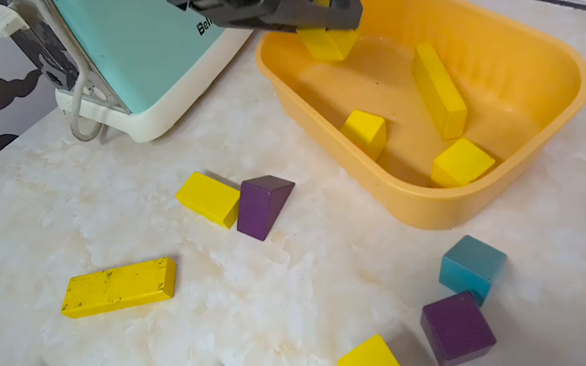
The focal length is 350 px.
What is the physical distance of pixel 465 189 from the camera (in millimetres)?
202

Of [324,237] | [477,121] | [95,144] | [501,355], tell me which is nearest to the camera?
[501,355]

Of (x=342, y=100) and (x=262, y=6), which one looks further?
(x=342, y=100)

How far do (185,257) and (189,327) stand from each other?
5.7 centimetres

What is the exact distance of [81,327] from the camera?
0.947ft

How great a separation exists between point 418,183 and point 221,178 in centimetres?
18.0

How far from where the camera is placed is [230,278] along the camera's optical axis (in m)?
0.280

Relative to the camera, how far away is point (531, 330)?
0.691ft

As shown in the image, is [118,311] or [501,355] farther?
[118,311]

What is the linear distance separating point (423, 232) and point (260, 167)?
15.9 centimetres

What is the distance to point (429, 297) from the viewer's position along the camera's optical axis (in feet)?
0.773

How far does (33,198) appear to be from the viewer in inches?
15.45

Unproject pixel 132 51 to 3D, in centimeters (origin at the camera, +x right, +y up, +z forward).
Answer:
(-14.8, 11.3, 33.2)

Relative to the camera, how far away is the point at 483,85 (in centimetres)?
31.3

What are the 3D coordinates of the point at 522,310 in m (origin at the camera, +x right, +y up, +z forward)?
(0.146, -0.076, 0.218)

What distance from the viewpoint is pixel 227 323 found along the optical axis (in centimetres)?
26.1

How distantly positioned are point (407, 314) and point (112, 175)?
321 millimetres

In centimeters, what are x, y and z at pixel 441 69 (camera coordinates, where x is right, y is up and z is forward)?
(12.8, 9.1, 30.4)

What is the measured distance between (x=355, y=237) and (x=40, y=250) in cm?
30.5

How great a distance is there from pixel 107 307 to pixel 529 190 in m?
0.337

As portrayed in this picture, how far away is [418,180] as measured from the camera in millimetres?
283

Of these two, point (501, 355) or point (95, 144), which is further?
point (95, 144)

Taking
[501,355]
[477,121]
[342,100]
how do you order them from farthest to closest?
[342,100]
[477,121]
[501,355]
